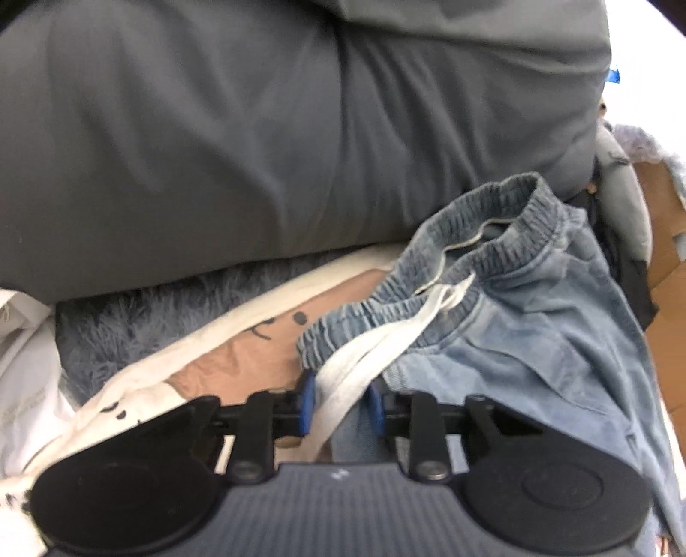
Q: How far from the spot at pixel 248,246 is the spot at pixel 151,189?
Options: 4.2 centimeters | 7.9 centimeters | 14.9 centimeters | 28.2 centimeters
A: 7.9 centimeters
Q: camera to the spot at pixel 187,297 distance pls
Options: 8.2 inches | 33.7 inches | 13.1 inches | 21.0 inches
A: 8.2 inches
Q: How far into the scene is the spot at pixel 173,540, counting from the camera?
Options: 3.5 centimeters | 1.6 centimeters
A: 3.5 centimeters
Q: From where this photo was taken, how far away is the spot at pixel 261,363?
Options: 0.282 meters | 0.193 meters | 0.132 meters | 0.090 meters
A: 0.193 meters
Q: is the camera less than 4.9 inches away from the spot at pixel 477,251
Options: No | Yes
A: No
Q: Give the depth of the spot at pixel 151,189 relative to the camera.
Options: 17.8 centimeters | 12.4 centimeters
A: 12.4 centimeters
